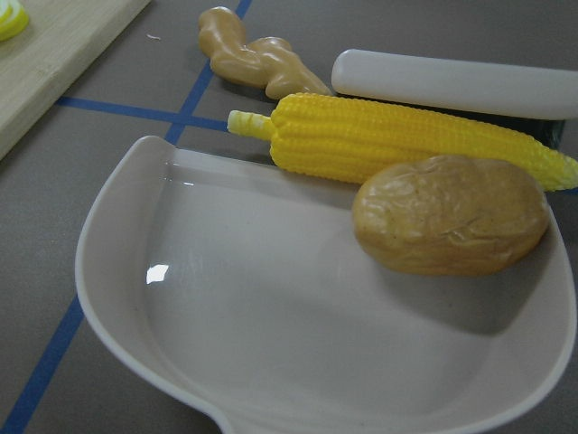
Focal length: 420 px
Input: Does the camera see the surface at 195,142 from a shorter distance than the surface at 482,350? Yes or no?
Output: no
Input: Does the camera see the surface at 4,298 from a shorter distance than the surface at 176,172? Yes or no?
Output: yes
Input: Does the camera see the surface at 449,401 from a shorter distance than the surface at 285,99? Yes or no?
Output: yes
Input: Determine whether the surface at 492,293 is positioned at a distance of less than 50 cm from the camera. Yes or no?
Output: yes
